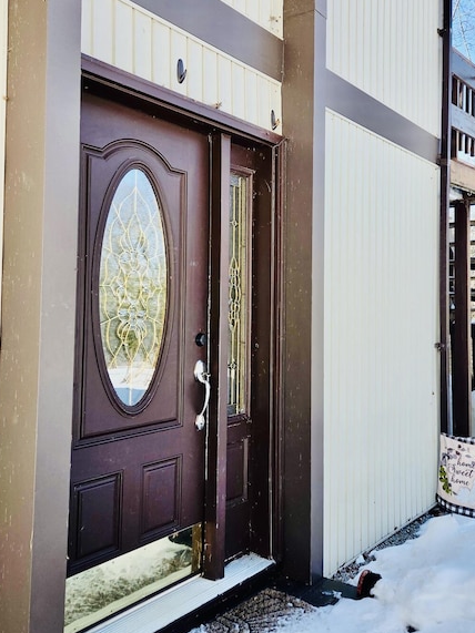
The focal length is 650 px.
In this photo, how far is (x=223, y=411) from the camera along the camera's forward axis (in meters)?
3.20

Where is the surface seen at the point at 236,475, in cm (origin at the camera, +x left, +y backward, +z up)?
(0, -344, -82)

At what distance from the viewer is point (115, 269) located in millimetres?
2758

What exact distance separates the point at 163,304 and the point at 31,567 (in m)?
1.29

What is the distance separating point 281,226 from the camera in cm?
351

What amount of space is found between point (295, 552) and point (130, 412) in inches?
49.9

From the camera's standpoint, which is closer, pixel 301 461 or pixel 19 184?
pixel 19 184

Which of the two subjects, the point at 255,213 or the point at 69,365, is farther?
the point at 255,213

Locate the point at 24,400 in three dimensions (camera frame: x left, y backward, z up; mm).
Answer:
(648, -2041, -256)

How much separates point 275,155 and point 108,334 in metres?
1.43

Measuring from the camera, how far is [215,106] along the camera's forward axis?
3053 millimetres

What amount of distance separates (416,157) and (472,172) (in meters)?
1.18

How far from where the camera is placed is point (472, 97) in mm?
5770

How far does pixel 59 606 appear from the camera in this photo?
2.10 m

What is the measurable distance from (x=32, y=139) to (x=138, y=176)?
0.84m

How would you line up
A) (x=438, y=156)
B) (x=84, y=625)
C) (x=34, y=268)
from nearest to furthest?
(x=34, y=268) → (x=84, y=625) → (x=438, y=156)

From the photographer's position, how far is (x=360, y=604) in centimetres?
313

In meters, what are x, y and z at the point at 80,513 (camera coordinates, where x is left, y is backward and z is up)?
(0.61, -2.61, -0.77)

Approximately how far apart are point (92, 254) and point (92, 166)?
0.35m

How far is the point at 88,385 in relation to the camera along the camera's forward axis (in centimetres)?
264

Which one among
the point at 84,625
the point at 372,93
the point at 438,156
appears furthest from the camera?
the point at 438,156

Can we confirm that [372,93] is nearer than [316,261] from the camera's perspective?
No

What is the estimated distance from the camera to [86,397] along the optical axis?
2627mm
